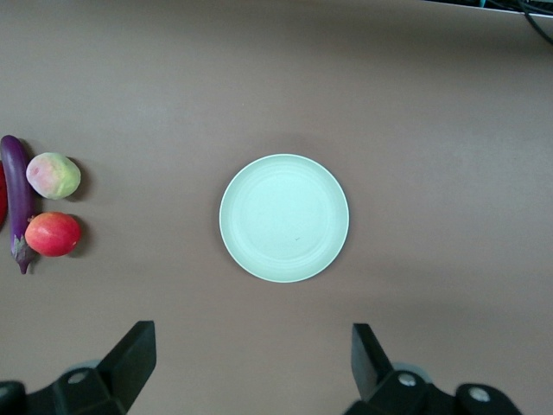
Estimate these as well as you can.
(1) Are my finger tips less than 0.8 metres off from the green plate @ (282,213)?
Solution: Yep
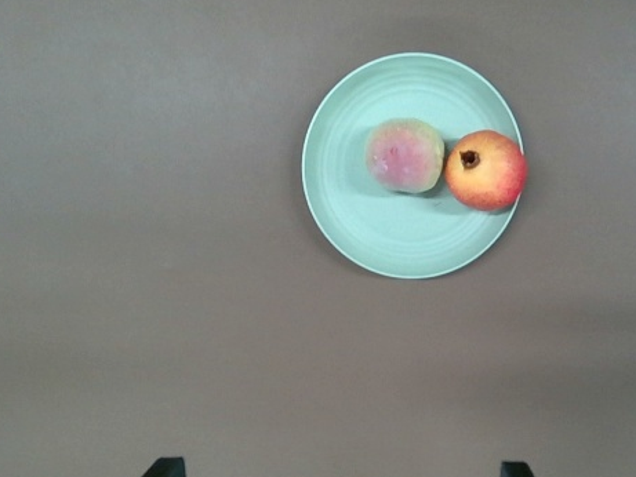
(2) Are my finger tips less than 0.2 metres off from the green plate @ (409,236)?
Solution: Nope
